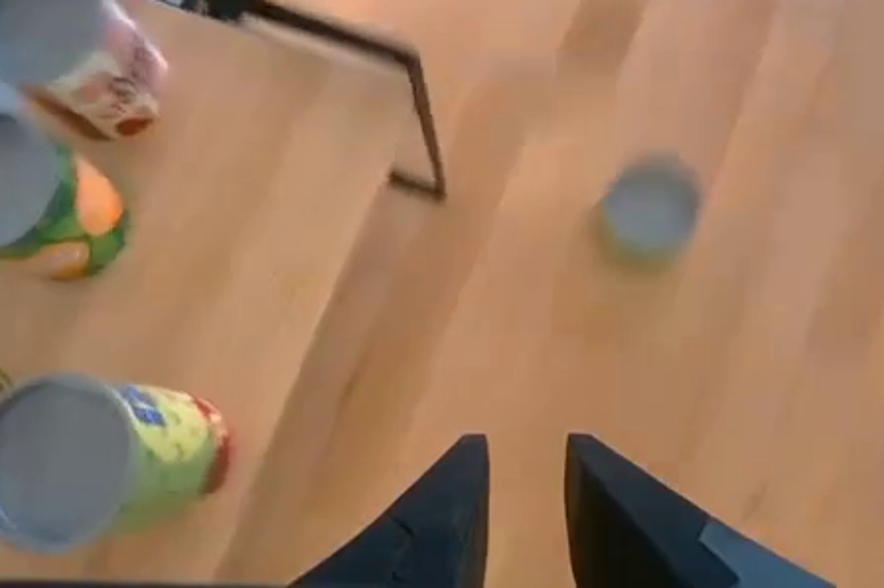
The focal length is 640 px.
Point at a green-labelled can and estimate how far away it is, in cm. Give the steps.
Location: (20, 204)
Endpoints: (4, 259), (43, 135)
Apparent span = √((43 − 4)² + (259 − 135)²) = 130 px
Physical span ≈ 5.6 cm
Distance = focal length × physical span ÷ apparent span = 640 × 5.6 ÷ 130 = 27.6 cm
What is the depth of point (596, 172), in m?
0.472
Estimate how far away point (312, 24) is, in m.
0.299
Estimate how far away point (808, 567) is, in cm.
42.9
